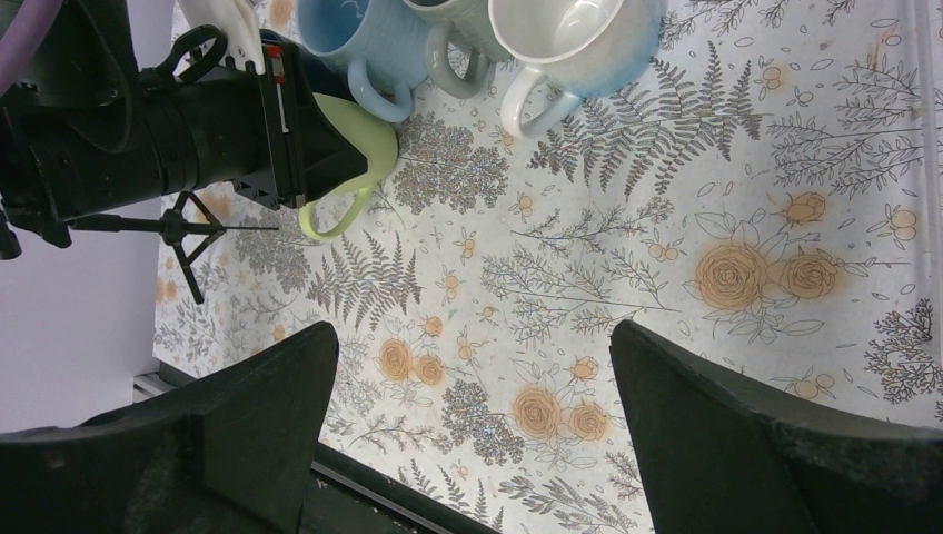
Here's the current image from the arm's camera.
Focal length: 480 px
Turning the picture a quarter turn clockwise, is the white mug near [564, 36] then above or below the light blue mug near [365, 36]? below
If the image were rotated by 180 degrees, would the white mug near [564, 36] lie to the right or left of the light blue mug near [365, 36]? left
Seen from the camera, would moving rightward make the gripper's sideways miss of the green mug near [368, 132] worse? yes
